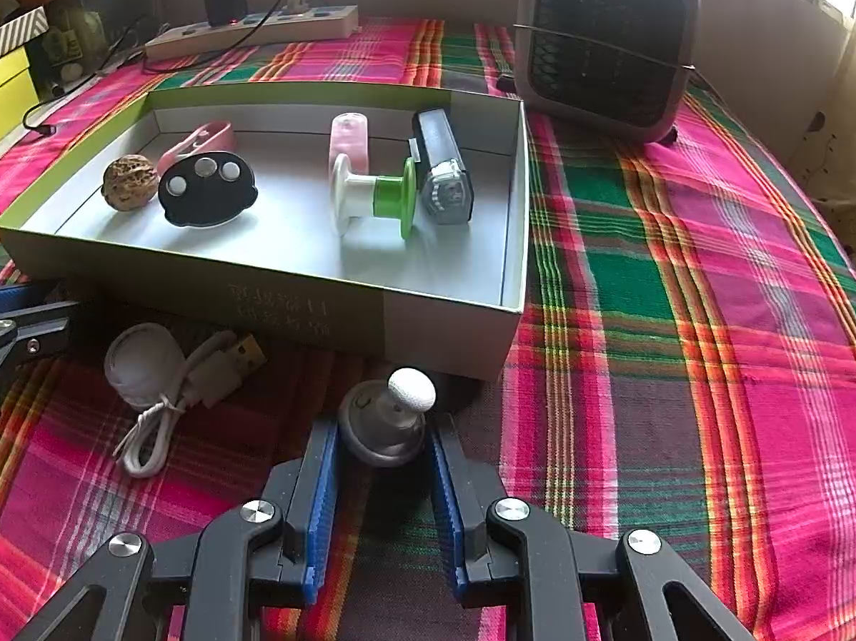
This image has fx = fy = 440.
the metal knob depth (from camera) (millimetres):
112
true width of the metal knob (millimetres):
24
